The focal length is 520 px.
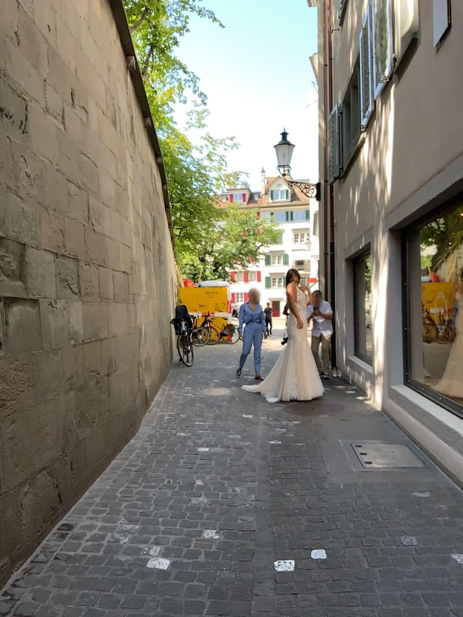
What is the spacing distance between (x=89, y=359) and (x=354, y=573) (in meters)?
2.32

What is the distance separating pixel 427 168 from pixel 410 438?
2341mm

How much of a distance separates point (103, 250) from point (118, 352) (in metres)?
0.94

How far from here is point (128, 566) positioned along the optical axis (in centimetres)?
259

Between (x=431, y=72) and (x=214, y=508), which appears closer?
(x=214, y=508)

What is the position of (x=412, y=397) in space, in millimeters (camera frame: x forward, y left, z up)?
(4605, -1599, -809)

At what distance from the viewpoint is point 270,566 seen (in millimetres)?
2586

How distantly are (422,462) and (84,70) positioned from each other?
13.7 feet

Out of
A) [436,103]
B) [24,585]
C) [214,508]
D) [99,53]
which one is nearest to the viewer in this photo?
[24,585]

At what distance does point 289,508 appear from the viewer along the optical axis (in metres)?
3.25

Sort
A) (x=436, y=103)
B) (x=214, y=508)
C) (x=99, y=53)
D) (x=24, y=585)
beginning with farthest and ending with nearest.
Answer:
(x=99, y=53), (x=436, y=103), (x=214, y=508), (x=24, y=585)

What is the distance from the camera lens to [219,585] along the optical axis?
2.43 meters

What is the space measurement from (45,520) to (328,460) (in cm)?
219

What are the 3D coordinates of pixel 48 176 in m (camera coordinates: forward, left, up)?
(3.24, 1.15, 0.82)

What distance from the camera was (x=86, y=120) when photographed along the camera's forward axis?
4.24m

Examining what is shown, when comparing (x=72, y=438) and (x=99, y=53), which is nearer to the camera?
(x=72, y=438)

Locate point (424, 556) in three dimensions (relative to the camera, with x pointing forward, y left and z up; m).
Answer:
(2.58, -0.96, -1.25)

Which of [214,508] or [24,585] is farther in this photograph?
[214,508]

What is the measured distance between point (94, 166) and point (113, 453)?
7.91 feet

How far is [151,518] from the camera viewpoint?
314cm

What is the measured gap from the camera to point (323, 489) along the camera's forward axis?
11.6 feet

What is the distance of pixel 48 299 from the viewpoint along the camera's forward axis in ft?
10.2

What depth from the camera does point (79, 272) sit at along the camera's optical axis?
12.3 feet
